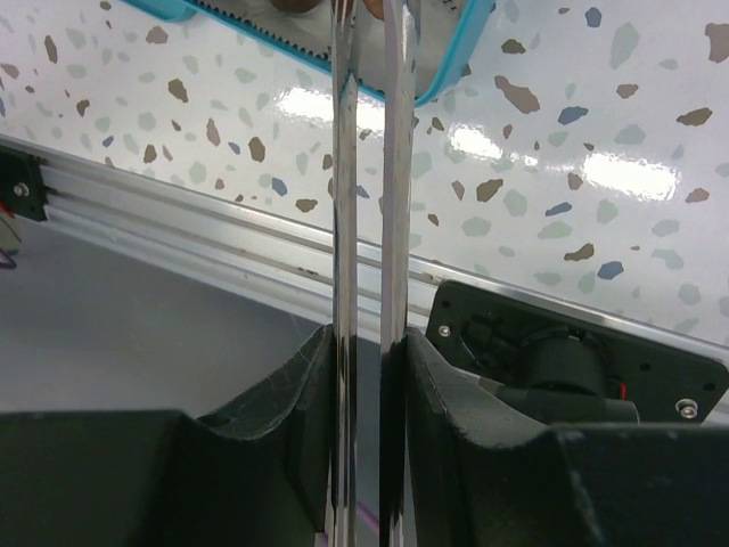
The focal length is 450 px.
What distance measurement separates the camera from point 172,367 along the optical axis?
509mm

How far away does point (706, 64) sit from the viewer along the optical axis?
228 mm

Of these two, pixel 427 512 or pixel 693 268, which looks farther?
pixel 693 268

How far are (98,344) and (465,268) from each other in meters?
0.47

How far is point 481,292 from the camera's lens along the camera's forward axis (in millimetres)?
330

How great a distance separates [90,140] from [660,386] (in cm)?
50.6

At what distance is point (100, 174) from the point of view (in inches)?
16.29

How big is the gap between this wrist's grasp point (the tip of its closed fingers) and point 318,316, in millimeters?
250

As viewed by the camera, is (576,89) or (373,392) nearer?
(576,89)

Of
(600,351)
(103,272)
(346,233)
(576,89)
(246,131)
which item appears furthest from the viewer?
(103,272)

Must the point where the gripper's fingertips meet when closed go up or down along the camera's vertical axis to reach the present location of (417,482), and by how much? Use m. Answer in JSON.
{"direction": "down", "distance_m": 0.026}

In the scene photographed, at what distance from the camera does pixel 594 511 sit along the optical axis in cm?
2.9

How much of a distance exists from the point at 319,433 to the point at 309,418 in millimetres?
15

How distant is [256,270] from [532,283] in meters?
0.23

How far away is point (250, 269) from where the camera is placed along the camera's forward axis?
1.311 ft

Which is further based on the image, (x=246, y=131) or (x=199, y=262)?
(x=199, y=262)

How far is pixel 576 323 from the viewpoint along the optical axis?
30.9 centimetres

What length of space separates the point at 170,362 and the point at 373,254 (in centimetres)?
30.4

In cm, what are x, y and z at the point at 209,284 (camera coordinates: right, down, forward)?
(-15.7, 0.4, 42.7)

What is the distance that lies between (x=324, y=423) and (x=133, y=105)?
14.51 inches

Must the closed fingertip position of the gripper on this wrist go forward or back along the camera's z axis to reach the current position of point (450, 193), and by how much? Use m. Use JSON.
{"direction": "forward", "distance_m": 0.157}

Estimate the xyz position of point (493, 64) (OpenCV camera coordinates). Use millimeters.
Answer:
(71, -127, 261)

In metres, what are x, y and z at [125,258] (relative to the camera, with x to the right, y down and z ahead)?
(-0.252, -0.023, 0.452)

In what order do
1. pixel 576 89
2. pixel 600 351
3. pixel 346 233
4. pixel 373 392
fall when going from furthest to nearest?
pixel 373 392 > pixel 600 351 > pixel 576 89 > pixel 346 233

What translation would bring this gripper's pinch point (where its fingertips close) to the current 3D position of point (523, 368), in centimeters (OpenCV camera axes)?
(9.8, 3.9, 13.9)

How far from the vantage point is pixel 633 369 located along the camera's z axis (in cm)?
31.0

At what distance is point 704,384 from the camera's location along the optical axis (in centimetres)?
29.6
